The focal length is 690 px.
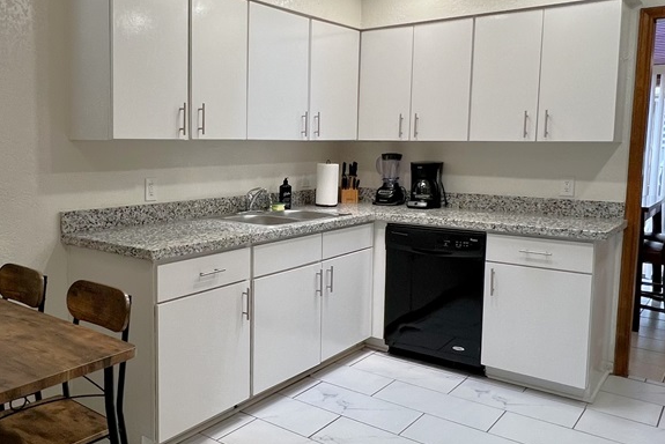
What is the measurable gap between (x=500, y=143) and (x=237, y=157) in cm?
162

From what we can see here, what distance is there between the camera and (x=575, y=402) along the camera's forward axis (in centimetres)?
372

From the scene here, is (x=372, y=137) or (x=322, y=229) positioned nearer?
(x=322, y=229)

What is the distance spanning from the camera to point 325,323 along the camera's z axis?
151 inches

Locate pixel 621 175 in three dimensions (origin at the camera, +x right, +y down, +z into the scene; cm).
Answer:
(156, -25, 408)

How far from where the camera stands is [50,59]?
2944mm

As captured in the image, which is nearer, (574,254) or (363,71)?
(574,254)

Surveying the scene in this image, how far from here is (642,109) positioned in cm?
400

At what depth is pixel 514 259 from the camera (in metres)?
3.79

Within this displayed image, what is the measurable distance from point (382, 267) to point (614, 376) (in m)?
1.44

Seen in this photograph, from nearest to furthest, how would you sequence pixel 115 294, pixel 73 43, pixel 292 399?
pixel 115 294 < pixel 73 43 < pixel 292 399

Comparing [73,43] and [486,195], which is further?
[486,195]

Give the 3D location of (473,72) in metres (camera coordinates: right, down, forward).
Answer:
(0.78, -0.86, 4.17)

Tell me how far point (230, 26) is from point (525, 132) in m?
1.74

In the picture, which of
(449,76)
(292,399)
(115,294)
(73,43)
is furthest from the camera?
(449,76)

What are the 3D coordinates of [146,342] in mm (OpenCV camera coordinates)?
(-778, 503, 2746)

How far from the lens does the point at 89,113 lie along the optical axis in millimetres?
2958

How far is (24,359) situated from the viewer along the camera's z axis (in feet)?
5.79

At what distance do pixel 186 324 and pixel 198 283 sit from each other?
0.60 ft

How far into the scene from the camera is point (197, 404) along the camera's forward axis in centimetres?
297

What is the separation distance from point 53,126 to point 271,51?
131 cm

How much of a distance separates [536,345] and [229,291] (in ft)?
5.57

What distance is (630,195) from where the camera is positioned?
406 centimetres
